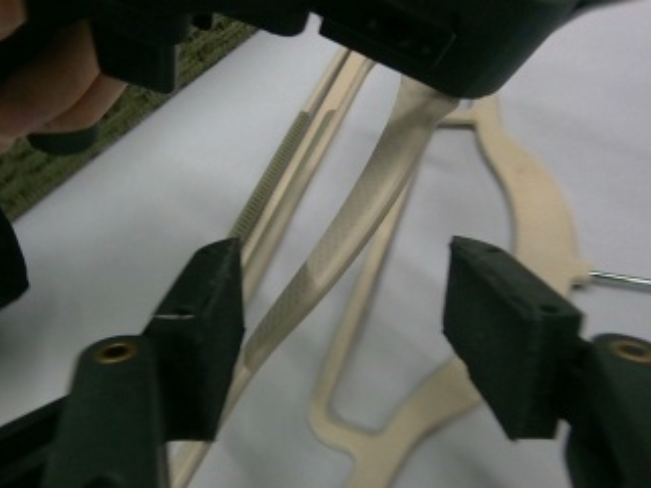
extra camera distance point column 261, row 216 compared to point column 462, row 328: 0.109 m
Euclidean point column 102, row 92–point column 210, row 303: 0.089 m
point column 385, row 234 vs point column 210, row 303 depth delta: 0.105 m
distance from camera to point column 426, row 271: 0.170 m
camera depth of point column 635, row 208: 0.160 m
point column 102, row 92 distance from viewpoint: 0.129 m
